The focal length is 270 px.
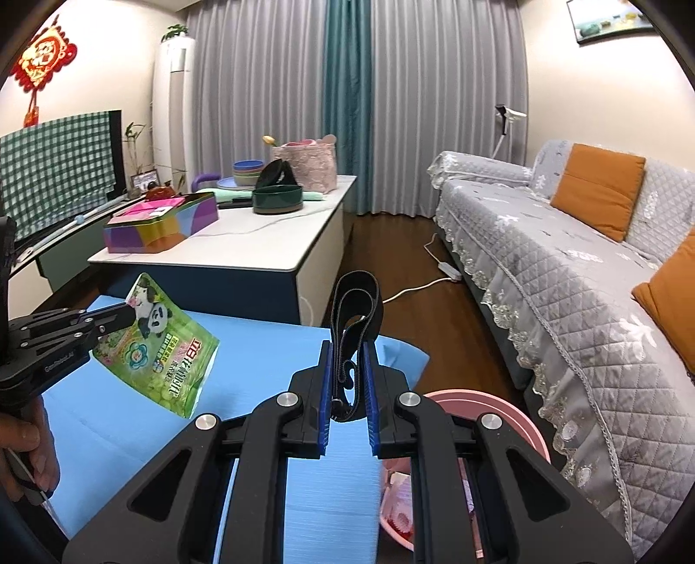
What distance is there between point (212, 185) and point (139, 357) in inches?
35.96

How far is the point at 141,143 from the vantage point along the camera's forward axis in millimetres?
1389

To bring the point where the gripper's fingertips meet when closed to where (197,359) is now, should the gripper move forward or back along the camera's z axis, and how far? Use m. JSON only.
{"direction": "forward", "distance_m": 0.110}

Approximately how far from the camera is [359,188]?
2043 mm

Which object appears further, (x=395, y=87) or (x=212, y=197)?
(x=395, y=87)

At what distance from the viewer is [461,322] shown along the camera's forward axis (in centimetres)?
92.4

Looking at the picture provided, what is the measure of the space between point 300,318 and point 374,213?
1.857 metres

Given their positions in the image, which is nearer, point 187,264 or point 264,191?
point 187,264

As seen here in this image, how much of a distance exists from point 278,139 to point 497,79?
1.942 metres

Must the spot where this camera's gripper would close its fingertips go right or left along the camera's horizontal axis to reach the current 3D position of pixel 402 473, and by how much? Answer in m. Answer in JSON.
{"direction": "right", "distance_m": 0.101}

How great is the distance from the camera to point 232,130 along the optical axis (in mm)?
1891

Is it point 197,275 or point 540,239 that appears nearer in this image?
point 197,275

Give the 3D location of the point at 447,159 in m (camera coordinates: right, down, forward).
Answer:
(0.615, -0.768, 1.430)

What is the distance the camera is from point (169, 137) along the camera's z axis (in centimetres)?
149.6

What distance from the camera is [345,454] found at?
0.238 meters

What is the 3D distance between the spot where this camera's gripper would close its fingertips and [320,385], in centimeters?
4.2

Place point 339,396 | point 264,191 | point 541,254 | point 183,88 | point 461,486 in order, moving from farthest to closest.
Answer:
point 183,88
point 264,191
point 541,254
point 339,396
point 461,486

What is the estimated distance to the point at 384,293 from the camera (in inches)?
43.55

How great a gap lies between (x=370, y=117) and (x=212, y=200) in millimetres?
1701

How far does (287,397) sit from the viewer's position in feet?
0.257

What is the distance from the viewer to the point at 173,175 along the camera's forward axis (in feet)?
5.345

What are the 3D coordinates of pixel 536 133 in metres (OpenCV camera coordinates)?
(1.501, -1.205, 1.465)

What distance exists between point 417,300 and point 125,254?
100.1cm

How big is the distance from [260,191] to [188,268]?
353mm

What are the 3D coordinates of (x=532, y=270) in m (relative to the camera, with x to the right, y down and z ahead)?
(0.454, -0.034, 0.540)

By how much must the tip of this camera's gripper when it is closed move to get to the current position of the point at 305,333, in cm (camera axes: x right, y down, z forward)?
(-6.7, 4.0, 27.9)

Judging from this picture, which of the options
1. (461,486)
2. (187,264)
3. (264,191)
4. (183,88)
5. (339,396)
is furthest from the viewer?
(183,88)
